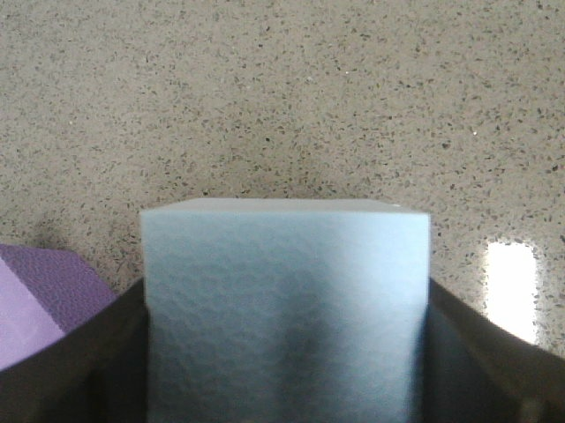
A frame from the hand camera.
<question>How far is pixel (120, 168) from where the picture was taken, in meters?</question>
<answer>0.256 m</answer>
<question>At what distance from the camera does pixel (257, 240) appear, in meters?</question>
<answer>0.089 m</answer>
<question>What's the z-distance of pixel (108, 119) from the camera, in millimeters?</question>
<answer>265 mm</answer>
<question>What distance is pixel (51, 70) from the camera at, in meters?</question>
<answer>0.282 m</answer>
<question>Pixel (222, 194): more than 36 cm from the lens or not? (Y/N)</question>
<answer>N</answer>
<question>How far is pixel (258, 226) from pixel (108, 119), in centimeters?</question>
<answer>21.0 cm</answer>
